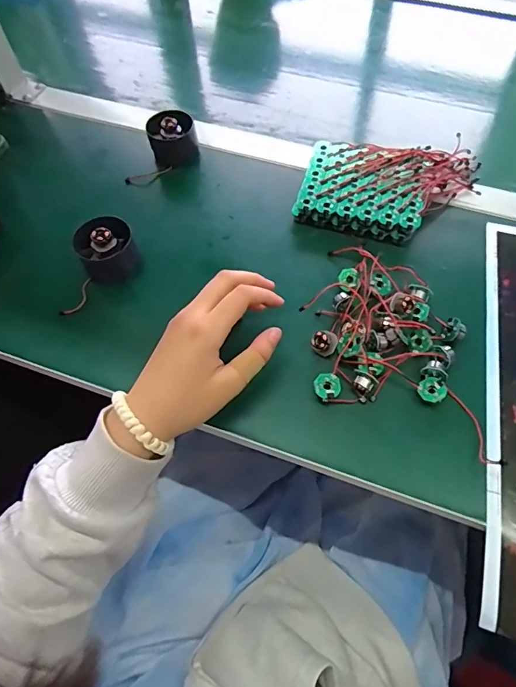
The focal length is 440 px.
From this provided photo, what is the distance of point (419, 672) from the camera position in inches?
17.11

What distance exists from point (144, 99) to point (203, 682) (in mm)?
636

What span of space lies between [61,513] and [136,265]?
0.704ft

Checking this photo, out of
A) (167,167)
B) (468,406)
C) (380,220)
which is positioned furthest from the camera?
(167,167)

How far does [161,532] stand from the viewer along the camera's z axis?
1.575 ft

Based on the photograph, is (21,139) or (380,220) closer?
(380,220)

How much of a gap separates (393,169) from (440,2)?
484 millimetres

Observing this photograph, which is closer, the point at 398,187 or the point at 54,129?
the point at 398,187

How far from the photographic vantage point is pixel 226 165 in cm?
46.4

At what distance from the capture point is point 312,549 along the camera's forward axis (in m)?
0.54

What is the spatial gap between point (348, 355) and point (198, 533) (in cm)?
28.2

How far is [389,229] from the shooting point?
41.3 cm

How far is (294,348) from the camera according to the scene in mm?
373

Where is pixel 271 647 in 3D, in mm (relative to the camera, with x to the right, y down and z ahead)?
(13, 264, 403)

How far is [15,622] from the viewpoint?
323 millimetres

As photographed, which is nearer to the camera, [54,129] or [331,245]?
[331,245]

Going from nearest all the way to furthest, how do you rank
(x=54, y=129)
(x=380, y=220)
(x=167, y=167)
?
(x=380, y=220), (x=167, y=167), (x=54, y=129)

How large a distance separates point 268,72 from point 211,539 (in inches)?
44.80

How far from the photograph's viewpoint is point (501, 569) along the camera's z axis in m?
0.30

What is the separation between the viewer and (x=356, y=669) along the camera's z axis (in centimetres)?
41.4

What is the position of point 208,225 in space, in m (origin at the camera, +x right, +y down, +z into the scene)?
(-0.050, -0.122, 0.446)

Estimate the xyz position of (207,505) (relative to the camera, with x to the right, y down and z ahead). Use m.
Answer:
(-0.056, 0.182, 0.517)

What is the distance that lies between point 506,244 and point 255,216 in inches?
9.93
